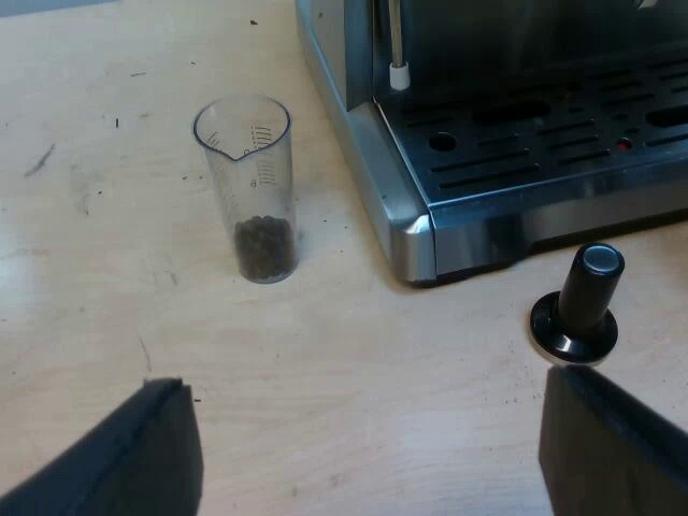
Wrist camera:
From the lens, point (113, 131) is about 53 centimetres away.
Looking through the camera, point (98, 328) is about 40 centimetres away.
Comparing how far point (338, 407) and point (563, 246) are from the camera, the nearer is point (338, 407).
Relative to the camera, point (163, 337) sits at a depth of 40 centimetres.
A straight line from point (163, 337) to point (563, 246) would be 26 centimetres long.
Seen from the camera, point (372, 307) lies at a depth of 41 centimetres.
